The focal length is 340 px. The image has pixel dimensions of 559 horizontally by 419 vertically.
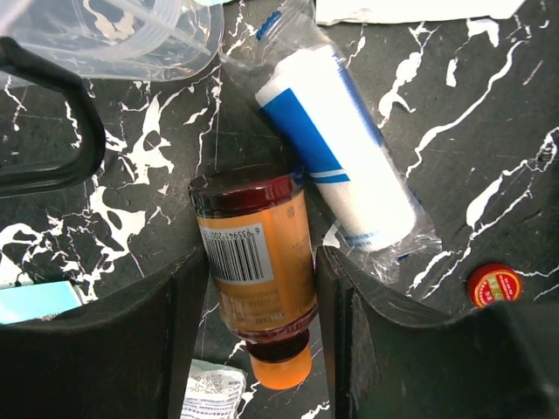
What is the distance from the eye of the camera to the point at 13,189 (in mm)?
81

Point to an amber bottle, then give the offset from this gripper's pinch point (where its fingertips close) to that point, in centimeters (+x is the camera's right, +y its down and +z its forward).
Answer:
(258, 288), offset (0.0, 1.1, -2.5)

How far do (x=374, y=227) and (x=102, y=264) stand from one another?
0.431 feet

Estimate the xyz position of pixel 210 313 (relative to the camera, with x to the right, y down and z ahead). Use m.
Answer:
(-0.037, 0.053, 0.181)

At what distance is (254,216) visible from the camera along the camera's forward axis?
11.7 centimetres

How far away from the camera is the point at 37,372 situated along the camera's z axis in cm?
4.6

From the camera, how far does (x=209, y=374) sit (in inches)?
7.29

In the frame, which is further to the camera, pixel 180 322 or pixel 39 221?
pixel 39 221

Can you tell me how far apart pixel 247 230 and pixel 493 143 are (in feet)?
0.40

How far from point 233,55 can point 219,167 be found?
4.7 cm

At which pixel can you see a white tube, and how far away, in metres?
(341, 166), 0.129 metres

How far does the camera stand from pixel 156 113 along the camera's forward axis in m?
0.15

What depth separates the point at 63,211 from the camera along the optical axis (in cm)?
16.0

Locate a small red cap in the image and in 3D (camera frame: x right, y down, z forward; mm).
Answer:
[492, 284], at (108, 36, 174)

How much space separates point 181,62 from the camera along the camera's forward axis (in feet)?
0.46

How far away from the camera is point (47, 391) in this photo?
4.8 cm

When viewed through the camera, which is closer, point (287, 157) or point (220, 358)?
point (287, 157)

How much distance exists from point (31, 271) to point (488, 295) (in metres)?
0.23

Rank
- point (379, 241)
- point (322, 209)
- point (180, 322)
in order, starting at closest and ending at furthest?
point (180, 322)
point (379, 241)
point (322, 209)

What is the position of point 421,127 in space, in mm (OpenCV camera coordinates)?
(64, -39, 154)
